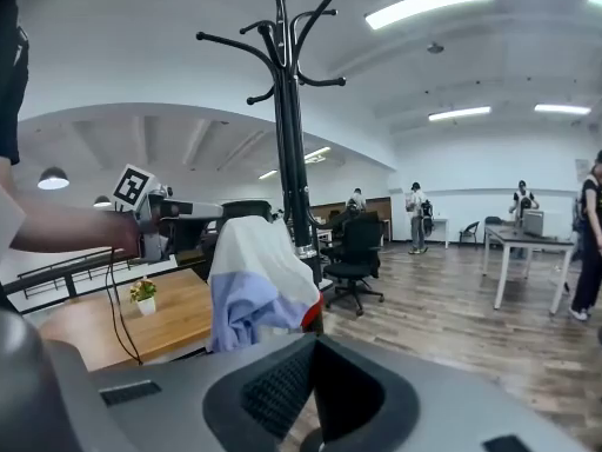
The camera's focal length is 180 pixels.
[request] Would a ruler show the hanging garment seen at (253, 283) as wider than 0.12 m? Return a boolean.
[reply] true
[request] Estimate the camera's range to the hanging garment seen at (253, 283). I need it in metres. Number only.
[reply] 0.257
